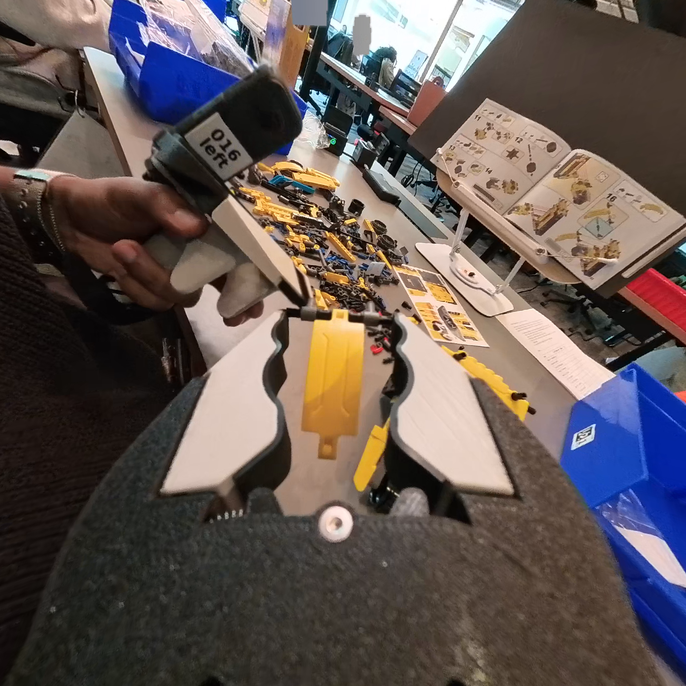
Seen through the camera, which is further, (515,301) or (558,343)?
(515,301)

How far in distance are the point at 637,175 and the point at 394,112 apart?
8.147 feet

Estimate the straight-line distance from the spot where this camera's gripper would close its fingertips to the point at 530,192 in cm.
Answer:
49.3

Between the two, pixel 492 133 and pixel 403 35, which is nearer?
pixel 492 133

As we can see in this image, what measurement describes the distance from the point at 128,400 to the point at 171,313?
10.8 cm

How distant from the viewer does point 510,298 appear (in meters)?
0.683

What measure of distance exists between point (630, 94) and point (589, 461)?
50.9cm

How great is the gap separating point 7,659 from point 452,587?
178 millimetres

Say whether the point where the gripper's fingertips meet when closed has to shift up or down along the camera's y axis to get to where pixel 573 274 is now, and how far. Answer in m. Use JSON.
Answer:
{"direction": "up", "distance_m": 0.090}

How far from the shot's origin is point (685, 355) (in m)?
1.634

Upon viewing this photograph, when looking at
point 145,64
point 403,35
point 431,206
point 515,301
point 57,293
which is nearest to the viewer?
point 57,293

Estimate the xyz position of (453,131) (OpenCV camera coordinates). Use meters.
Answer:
(0.207, -0.396, 0.538)

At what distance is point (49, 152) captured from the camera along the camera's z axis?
672mm

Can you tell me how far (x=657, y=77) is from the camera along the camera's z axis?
0.394 m

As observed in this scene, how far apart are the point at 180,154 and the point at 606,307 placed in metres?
2.035

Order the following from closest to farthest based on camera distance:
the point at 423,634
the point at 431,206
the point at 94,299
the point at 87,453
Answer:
the point at 423,634, the point at 87,453, the point at 94,299, the point at 431,206

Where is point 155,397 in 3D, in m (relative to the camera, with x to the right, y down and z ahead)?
(-0.150, 0.044, 0.231)

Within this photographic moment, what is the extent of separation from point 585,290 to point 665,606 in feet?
5.943

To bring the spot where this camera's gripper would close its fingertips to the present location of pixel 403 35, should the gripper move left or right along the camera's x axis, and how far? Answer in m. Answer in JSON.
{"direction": "right", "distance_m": 0.986}

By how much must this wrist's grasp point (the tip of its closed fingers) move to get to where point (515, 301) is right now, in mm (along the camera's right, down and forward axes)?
(411, -84, 532)

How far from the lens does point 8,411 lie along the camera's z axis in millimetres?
153

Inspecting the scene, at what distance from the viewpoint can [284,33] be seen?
77.3 cm

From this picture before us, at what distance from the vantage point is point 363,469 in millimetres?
212

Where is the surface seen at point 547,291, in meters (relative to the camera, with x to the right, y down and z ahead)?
(2.558, -0.651, 3.606)

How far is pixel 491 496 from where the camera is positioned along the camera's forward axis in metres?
0.061

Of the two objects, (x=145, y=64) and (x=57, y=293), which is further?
(x=145, y=64)

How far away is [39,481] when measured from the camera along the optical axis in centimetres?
14.7
